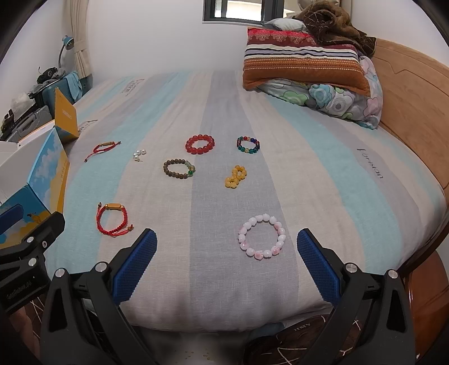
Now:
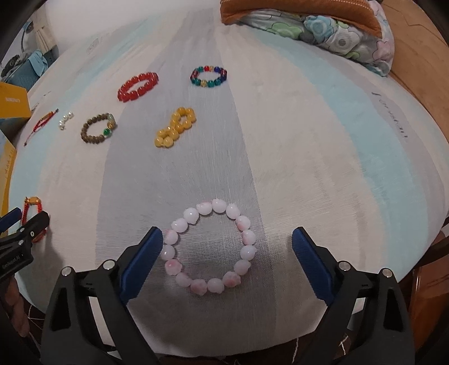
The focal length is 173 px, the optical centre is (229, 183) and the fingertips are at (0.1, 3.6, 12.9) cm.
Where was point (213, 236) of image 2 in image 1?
[263, 232]
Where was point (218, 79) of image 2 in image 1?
[255, 148]
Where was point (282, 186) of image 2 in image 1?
[295, 210]
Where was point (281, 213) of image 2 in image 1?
[295, 222]
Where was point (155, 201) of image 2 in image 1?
[230, 214]
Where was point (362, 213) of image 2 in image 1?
[341, 224]
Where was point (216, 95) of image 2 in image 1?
[255, 159]
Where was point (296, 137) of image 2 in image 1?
[302, 185]
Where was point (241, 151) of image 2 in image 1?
[273, 192]
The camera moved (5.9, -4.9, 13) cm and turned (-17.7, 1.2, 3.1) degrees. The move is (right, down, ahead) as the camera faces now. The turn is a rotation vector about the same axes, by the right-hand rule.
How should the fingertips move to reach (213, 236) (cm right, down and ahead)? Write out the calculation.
Same point in image 1: (263, 232)
Lens distortion: small
Corrected for the turn = (263, 232) rotated by (17.7, -1.2, -3.1) degrees = (259, 176)
Shift in y = 176 - 236 = -60 px
Pixels from centre = 176 - 183 = -7 px
Depth = (focal length * move down - pixels from centre * move ahead) / shift = (173 * (-4.9) - (-7) * 13) / (-60) = (-847.7 - (-91)) / (-60) = -756.7 / (-60) = 12.6 cm
Right of the camera ~ -1.2 cm
Down from the camera ~ 4.1 cm
Offset = (right, down, depth) - fingertips = (-1.2, 4.1, 12.6) - (0.1, 3.6, 12.9) = (-1.3, 0.5, -0.3) cm
Would the fingertips close on that exact spot? yes
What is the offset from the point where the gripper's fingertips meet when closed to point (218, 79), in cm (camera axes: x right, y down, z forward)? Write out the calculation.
Same point in image 1: (255, 148)
Lens distortion: noticeable, but triangulation still works here
Corrected for the turn = (255, 148) rotated by (17.7, -1.2, -3.1) degrees = (251, 85)
Shift in x = 251 - 218 = 33 px
Pixels from centre = 251 - 229 = 22 px
Depth = (focal length * move right - pixels from centre * move ahead) / shift = (173 * 5.9 - 22 * 13) / 33 = (1020.7 - 286) / 33 = 734.7 / 33 = 22.3 cm
Right of the camera ~ -1.6 cm
Down from the camera ~ -15.5 cm
Offset = (right, down, depth) - fingertips = (-1.6, -15.5, 22.3) - (0.1, 3.6, 12.9) = (-1.7, -19.1, 9.4) cm
Would the fingertips close on that exact spot? no
